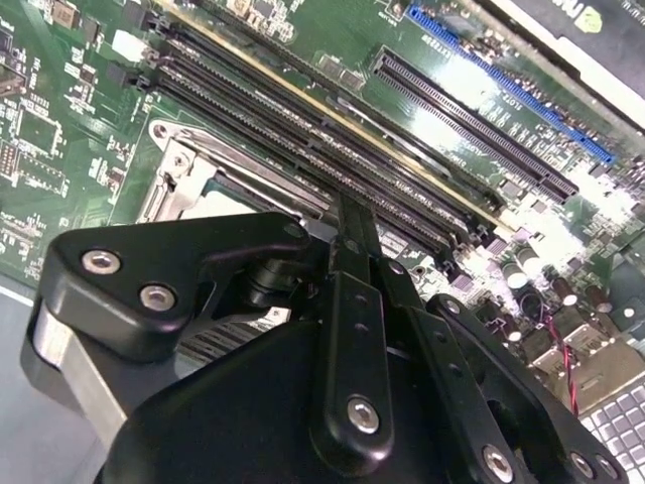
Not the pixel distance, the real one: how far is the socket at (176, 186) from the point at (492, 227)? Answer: 5.1 inches
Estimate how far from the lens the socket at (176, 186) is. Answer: 6.6 inches
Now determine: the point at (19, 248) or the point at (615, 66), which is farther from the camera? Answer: the point at (19, 248)
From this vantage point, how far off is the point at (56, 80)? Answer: 6.1 inches
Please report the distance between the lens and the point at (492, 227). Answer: 6.2 inches
